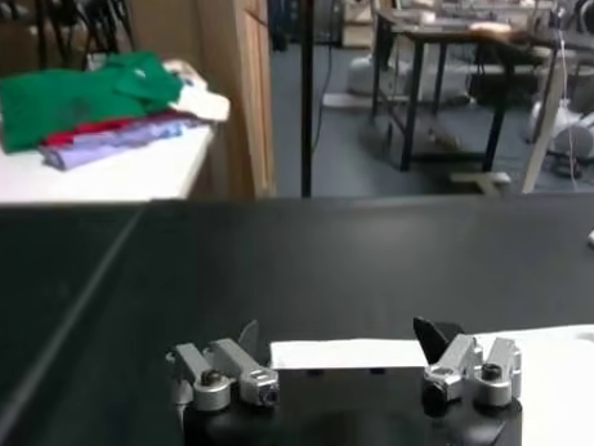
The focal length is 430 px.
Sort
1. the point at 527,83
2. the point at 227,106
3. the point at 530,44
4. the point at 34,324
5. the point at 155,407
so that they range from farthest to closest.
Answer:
the point at 527,83 → the point at 530,44 → the point at 227,106 → the point at 34,324 → the point at 155,407

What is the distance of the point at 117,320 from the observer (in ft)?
1.20

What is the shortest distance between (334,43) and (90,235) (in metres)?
5.92

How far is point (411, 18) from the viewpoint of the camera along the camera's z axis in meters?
2.24

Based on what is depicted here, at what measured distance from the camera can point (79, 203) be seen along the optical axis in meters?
0.54

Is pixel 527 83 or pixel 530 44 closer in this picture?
pixel 530 44

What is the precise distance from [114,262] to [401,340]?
11.37 inches

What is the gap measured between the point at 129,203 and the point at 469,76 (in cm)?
383.0

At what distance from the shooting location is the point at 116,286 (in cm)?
40.0

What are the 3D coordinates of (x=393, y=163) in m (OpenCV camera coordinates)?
(0.582, -0.358, 2.511)

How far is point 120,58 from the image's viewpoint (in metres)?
0.81

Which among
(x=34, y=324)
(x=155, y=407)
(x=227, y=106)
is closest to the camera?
(x=155, y=407)

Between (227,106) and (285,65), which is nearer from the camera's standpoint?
(227,106)

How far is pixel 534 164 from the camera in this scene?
167.2 centimetres

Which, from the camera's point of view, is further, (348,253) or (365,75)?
(365,75)

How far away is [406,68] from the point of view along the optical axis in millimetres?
3589

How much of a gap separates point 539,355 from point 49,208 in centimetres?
54.4

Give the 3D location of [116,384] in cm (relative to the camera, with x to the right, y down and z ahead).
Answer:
(-12.9, 11.6, 30.9)

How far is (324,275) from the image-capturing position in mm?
409

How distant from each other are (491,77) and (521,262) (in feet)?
12.30

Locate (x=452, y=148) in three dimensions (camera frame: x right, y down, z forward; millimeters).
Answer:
(1001, -474, 2659)

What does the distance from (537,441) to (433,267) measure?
0.598 ft

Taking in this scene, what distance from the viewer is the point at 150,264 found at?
42.7 centimetres
